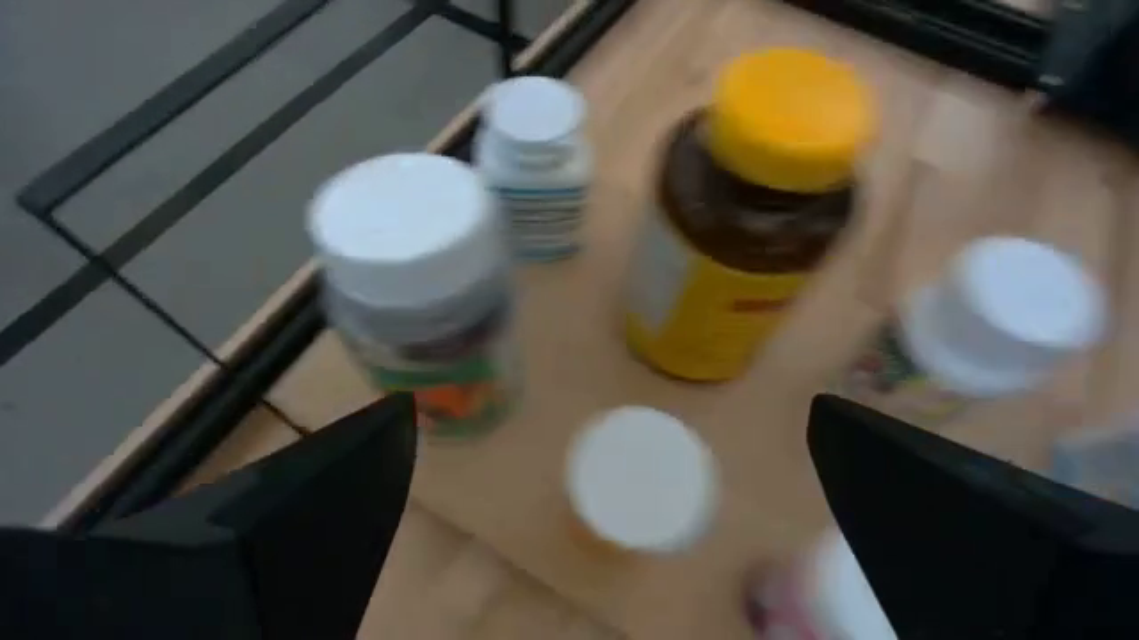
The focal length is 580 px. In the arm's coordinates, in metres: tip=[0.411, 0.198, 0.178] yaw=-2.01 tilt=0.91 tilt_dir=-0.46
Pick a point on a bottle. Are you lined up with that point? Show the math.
Bottle: at (753, 207)
Spot straight below the gripper: (604, 521)
Offset right in the picture ≈ 0.046 m
Offset up in the picture ≈ 0.083 m
Picture right, in the arm's axes = (cos(yaw), sin(yaw)) = (cos(-2.01), sin(-2.01)) = (-0.425, -0.905)
Picture up, in the arm's axes = (-sin(yaw), cos(yaw)) = (0.905, -0.425)
Move = offset right * picture right + offset up * picture up = 0.046 * (-0.425, -0.905) + 0.083 * (0.905, -0.425) = (0.056, -0.077) m
Goal = tip + move = (0.411, 0.198) + (0.056, -0.077) = (0.467, 0.121) m
Distance to move = sqrt(0.056^2 + (-0.077)^2) = 0.095 m
Lined up (within 0.02 m)? 0.095 >= 0.02, so no
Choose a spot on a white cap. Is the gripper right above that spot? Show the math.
White cap: at (643, 464)
Spot straight below the gripper: (604, 521)
Offset right in the picture ≈ 0.013 m
Offset up in the picture ≈ 0.017 m
Picture right, in the arm's axes = (cos(yaw), sin(yaw)) = (cos(-2.01), sin(-2.01)) = (-0.425, -0.905)
Picture up, in the arm's axes = (-sin(yaw), cos(yaw)) = (0.905, -0.425)
Move = offset right * picture right + offset up * picture up = 0.013 * (-0.425, -0.905) + 0.017 * (0.905, -0.425) = (0.010, -0.019) m
Goal = tip + move = (0.411, 0.198) + (0.010, -0.019) = (0.421, 0.179) m
Distance to move = sqrt(0.010^2 + (-0.019)^2) = 0.021 m
Lined up (within 0.02 m)? 0.021 >= 0.02, so no
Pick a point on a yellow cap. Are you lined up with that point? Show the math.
Yellow cap: at (792, 123)
Spot straight below the gripper: (604, 521)
Offset right in the picture ≈ 0.052 m
Offset up in the picture ≈ 0.091 m
Picture right, in the arm's axes = (cos(yaw), sin(yaw)) = (cos(-2.01), sin(-2.01)) = (-0.425, -0.905)
Picture up, in the arm's axes = (-sin(yaw), cos(yaw)) = (0.905, -0.425)
Move = offset right * picture right + offset up * picture up = 0.052 * (-0.425, -0.905) + 0.091 * (0.905, -0.425) = (0.060, -0.086) m
Goal = tip + move = (0.411, 0.198) + (0.060, -0.086) = (0.471, 0.112) m
Distance to move = sqrt(0.060^2 + (-0.086)^2) = 0.105 m
Lined up (within 0.02 m)? 0.105 >= 0.02, so no
